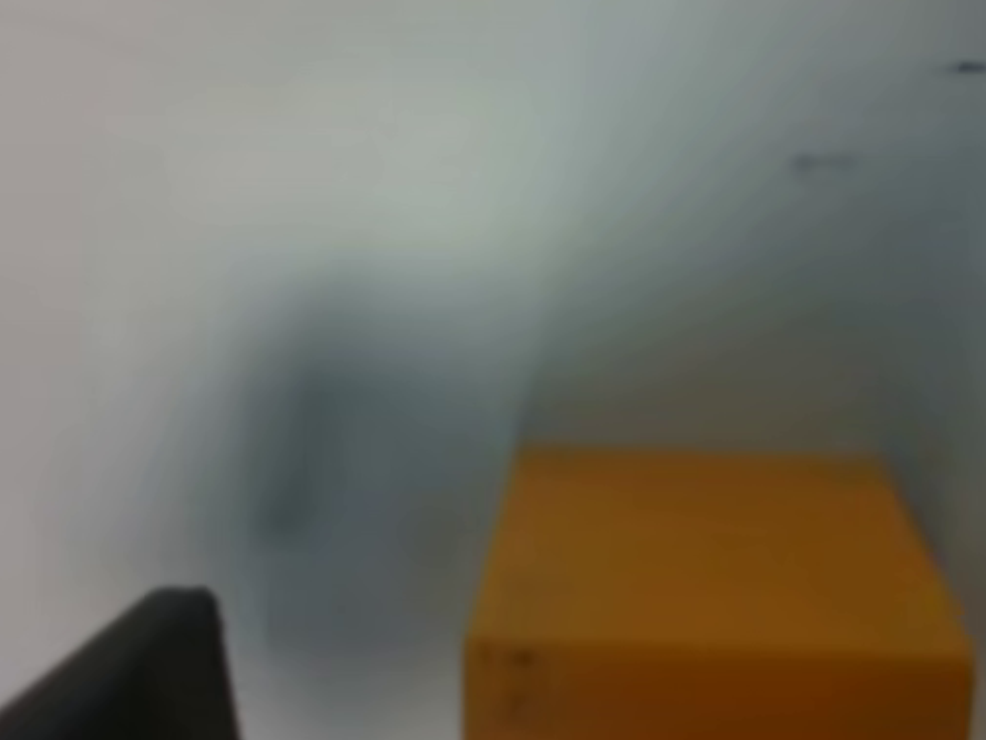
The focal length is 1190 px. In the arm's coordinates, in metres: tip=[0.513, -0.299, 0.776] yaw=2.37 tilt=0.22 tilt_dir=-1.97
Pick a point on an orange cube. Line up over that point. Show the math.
Orange cube: at (719, 629)
Going straight down, the gripper lands at: (610, 631)
Gap right in the image ≈ 0.010 m
Gap up in the image ≈ 0.010 m
Image right, in the arm's axes = (cos(yaw), sin(yaw)) = (cos(2.37), sin(2.37)) = (-0.717, 0.697)
Image up, in the arm's axes = (-sin(yaw), cos(yaw)) = (-0.697, -0.717)
Move = gap right · image right + gap up · image up = 0.010 · (-0.717, 0.697) + 0.010 · (-0.697, -0.717) = (-0.014, 0.000) m
Goal = tip + move = (0.513, -0.299) + (-0.014, 0.000) = (0.499, -0.299) m
Length of the move = √((-0.014)² + 0.000²) = 0.014 m
Lined up to begin with (within 0.02 m)? 0.014 < 0.02, so yes
